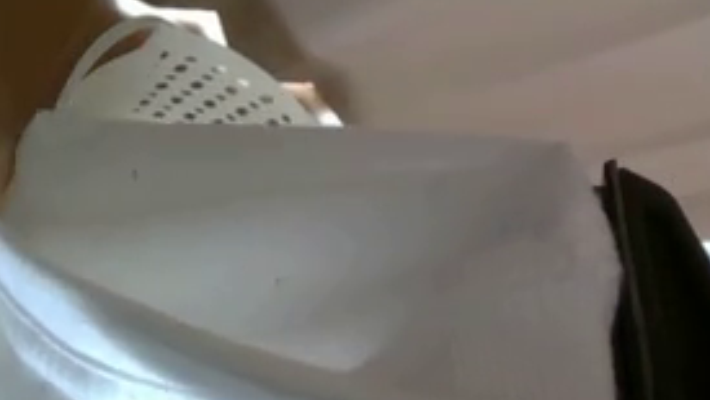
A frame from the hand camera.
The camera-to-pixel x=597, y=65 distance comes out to 104.0 cm.
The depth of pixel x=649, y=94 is 103.7 cm.
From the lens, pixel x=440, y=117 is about 136.4 cm away.
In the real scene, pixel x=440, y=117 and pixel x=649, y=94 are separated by 40.3 cm, point to point.
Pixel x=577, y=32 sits 99.9 cm from the camera.
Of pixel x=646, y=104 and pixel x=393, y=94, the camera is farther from pixel x=393, y=94.
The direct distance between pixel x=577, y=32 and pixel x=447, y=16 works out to 17.9 cm.
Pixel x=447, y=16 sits 109.8 cm from the camera.
